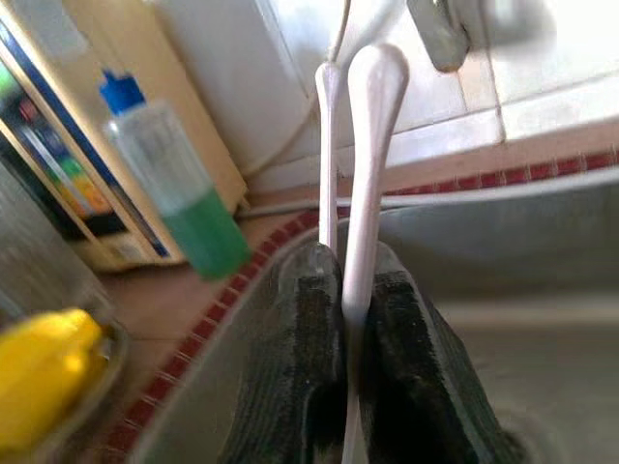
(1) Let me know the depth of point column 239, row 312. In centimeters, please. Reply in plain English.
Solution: Measured from the camera, point column 239, row 312 is 35 centimeters away.
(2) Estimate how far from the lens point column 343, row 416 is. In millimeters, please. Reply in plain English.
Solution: The z-distance from the camera to point column 343, row 416 is 61 millimeters.
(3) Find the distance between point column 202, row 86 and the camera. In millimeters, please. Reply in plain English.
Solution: Along the camera's viewing axis, point column 202, row 86 is 475 millimeters out.
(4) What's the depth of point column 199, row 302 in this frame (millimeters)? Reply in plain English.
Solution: The estimated depth of point column 199, row 302 from the camera is 356 millimeters.
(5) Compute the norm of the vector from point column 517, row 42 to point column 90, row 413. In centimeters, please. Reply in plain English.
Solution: From point column 517, row 42 to point column 90, row 413 it is 44 centimeters.
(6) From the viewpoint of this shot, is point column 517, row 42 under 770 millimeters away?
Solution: Yes
